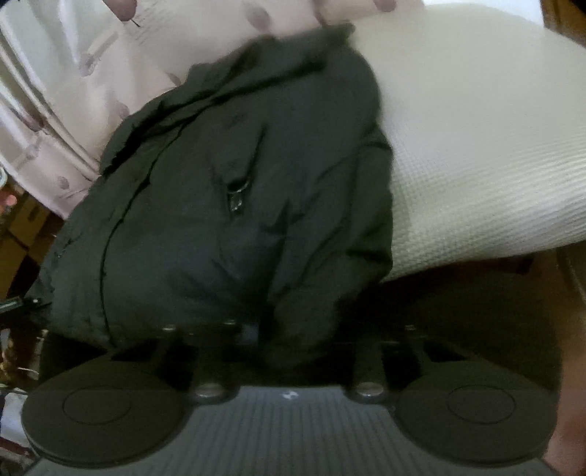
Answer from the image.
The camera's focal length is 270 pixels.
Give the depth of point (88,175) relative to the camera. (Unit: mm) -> 782mm
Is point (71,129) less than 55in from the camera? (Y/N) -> Y
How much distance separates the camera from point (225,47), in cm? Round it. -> 55cm
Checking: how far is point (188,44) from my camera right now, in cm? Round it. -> 52cm
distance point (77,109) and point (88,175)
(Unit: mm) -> 264mm
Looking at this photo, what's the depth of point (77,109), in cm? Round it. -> 60cm
